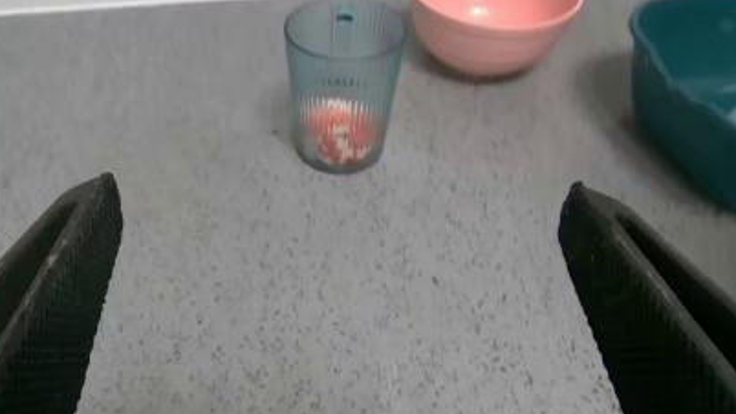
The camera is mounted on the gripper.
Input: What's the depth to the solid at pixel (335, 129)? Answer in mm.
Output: 436 mm.
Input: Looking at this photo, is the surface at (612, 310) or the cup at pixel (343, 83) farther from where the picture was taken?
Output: The cup at pixel (343, 83).
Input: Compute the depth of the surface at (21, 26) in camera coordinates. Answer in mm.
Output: 595 mm.
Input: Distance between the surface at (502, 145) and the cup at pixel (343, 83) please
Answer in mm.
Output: 162 mm.
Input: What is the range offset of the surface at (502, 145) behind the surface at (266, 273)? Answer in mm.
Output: 108 mm.
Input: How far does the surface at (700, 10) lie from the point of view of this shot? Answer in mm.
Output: 523 mm.
